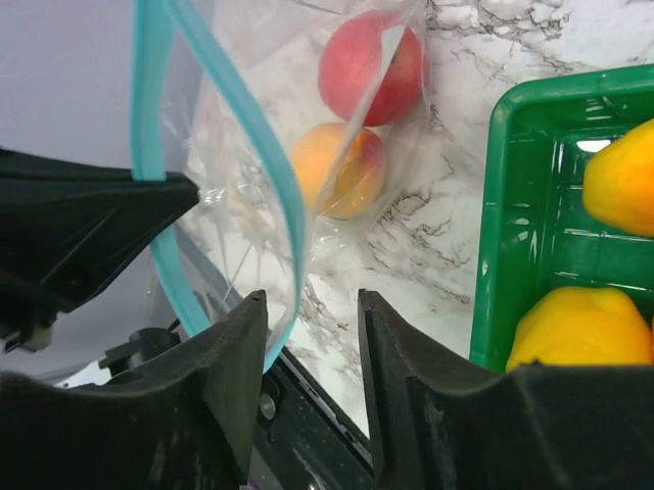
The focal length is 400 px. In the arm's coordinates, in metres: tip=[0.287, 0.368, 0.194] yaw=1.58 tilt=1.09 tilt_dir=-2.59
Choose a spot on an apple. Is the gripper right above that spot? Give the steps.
Apple: pixel (360, 178)
Spot straight below the gripper: (505, 272)
Offset right in the image ≈ -0.085 m
Offset up in the image ≈ 0.071 m
Image right, in the arm's axes = (cos(yaw), sin(yaw)) = (cos(1.58), sin(1.58)) = (-0.009, 1.000)
Image up, in the arm's axes = (-sin(yaw), cos(yaw)) = (-1.000, -0.009)
Move = offset right × image right + offset up × image up = -0.085 × (-0.009, 1.000) + 0.071 × (-1.000, -0.009) = (-0.070, -0.086) m
New position = tip + move = (0.287, 0.368) + (-0.070, -0.086) = (0.217, 0.282) m
Length of the move = √((-0.070)² + (-0.086)²) = 0.111 m
Lined up (within 0.02 m)? 0.111 ≥ 0.02, so no
